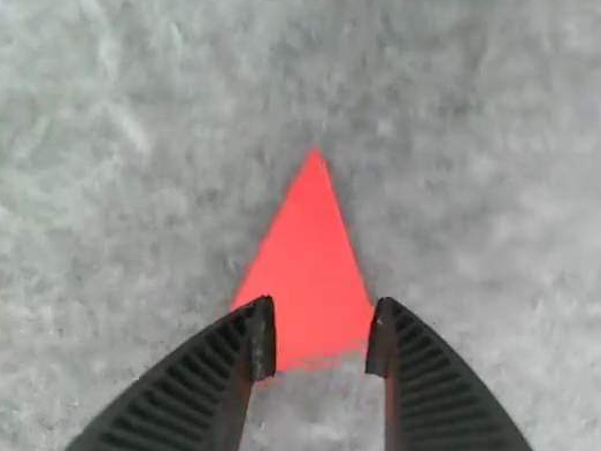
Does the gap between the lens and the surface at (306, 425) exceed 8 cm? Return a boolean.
True
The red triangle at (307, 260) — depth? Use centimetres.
16.7
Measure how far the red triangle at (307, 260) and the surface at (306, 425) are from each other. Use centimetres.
6.5
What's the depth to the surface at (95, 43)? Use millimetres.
157
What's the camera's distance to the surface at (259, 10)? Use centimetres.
15.6
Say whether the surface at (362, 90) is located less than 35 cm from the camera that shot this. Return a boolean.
True
